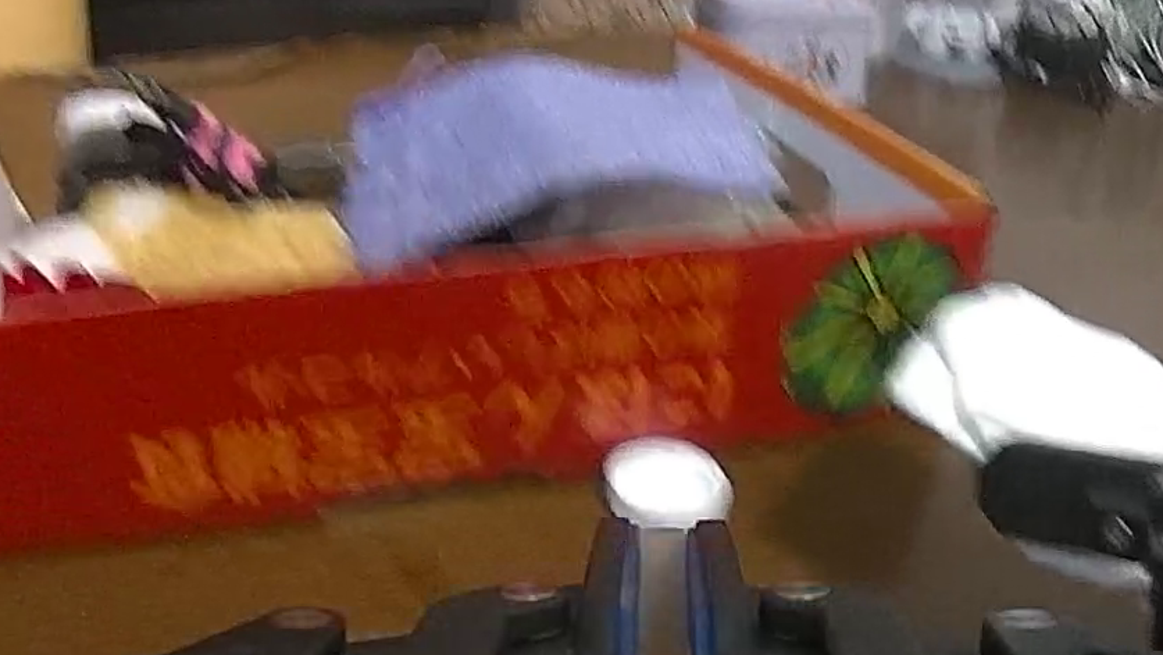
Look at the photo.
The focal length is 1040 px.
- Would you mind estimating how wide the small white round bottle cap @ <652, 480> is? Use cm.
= 3.3
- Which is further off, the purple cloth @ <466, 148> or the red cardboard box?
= purple cloth
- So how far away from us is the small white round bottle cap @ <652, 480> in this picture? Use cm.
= 26.3
